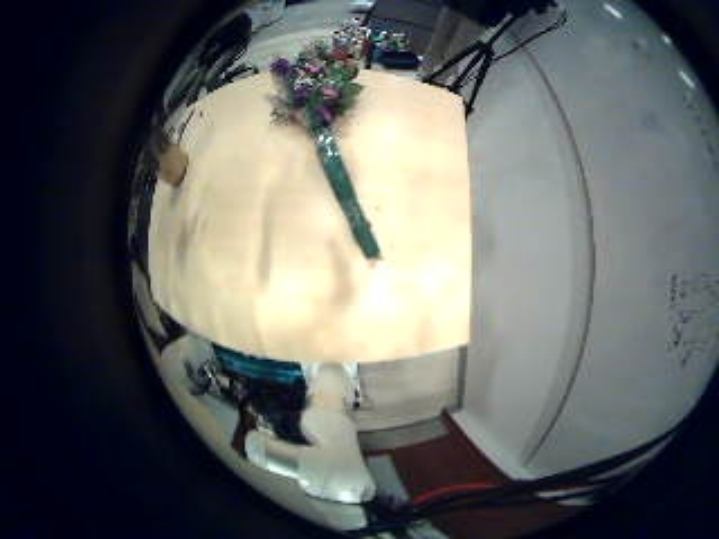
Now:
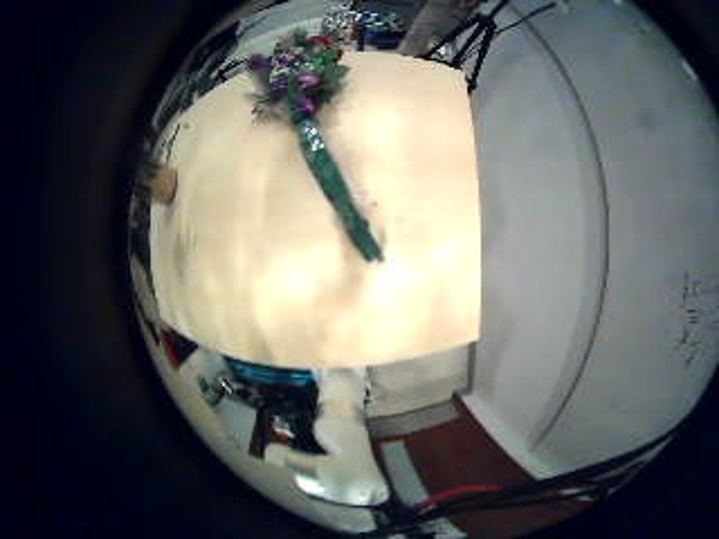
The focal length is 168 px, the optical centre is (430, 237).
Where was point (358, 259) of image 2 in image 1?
[359, 256]
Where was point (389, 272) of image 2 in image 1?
[388, 272]
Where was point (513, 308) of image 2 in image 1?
[503, 322]
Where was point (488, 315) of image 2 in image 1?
[479, 329]
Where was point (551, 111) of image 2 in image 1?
[541, 134]
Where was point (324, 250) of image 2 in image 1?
[330, 246]
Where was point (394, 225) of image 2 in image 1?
[395, 229]
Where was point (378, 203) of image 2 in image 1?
[382, 208]
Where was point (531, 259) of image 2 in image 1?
[520, 273]
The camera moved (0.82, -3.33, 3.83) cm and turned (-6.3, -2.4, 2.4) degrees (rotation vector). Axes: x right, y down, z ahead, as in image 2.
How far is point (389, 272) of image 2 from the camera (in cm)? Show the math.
In image 1: (388, 272)
Lens distortion: small
With the camera's turn undone = (388, 272) rotated by (6.3, 2.4, -2.4) degrees = (397, 254)
Disparity in y = 254 - 272 = -18 px
Pixels from centre = 254 - 237 = 17 px
Depth = (focal length × move down - pixels from centre × move ahead) / disparity = (168 × (-3.33) - 17 × 3.83) / (-18) = (-559.44 - 65.11) / (-18) = -624.55 / (-18) = 34.7 cm
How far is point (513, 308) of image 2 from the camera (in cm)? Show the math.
In image 1: (503, 322)
Lens distortion: too large to triangulate
Depth ≈ 86.5 cm
